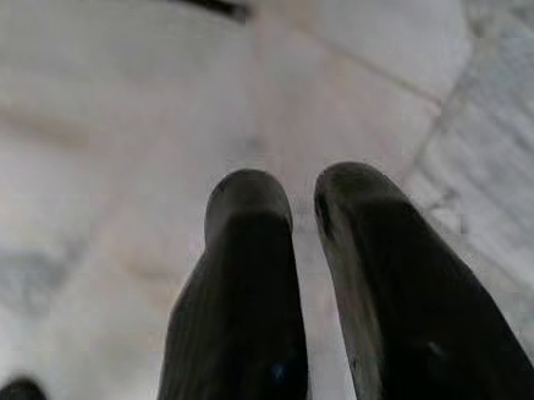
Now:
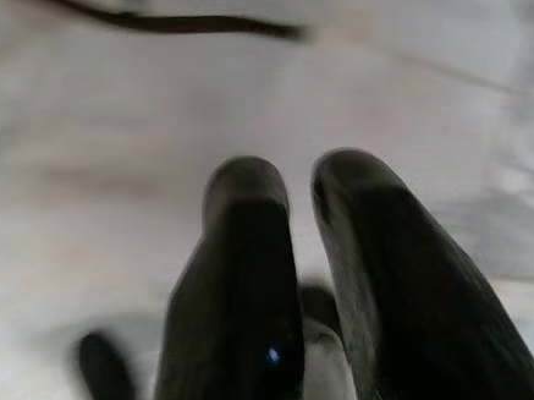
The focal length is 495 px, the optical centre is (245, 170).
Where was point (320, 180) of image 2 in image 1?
on the gripper
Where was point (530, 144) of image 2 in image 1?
[443, 159]
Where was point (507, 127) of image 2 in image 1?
[424, 138]
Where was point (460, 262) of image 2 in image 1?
on the gripper
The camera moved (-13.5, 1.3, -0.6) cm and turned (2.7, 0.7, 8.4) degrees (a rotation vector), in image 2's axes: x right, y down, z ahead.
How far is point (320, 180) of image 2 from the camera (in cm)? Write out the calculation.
In image 1: it moves with the camera, so can't triangulate
Estimated depth ~ 9.2 cm
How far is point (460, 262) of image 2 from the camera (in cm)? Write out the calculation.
In image 1: it moves with the camera, so can't triangulate
Estimated depth ~ 7.1 cm
